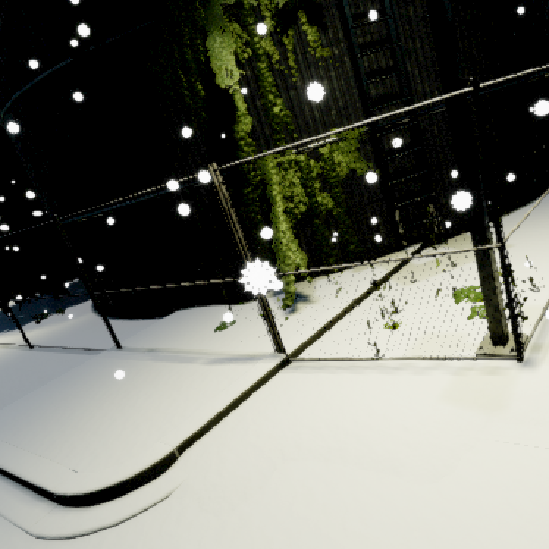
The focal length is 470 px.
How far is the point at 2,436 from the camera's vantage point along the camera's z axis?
319 inches

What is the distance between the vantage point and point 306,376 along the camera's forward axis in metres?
6.70

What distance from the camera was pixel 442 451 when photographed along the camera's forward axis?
169 inches

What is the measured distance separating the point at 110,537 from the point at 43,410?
4.27m

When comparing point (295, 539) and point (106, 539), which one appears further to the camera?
point (106, 539)

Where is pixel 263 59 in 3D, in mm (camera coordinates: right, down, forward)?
(-133, -4236, 9804)

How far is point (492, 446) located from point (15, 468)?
617cm

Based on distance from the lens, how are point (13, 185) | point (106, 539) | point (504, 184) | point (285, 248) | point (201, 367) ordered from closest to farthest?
point (106, 539) < point (201, 367) < point (285, 248) < point (504, 184) < point (13, 185)

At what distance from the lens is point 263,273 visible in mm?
2492

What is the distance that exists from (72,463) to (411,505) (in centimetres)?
455

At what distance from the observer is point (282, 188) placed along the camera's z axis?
1047 cm

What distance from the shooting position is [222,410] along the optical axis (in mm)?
6352

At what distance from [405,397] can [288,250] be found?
4639 millimetres

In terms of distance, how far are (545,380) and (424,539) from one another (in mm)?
2256

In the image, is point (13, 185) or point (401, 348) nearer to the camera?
point (401, 348)

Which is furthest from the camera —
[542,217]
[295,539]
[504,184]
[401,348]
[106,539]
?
[504,184]

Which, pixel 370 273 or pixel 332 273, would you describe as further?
pixel 332 273

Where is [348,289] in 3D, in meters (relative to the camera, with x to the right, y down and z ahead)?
(1.54, 0.33, 9.35)

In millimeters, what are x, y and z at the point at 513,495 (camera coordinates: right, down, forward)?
(1992, 1842, 3556)

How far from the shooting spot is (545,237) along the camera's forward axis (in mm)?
8863

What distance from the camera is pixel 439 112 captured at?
10.3 meters

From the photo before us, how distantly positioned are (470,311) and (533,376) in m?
2.17

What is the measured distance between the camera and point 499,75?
35.6ft
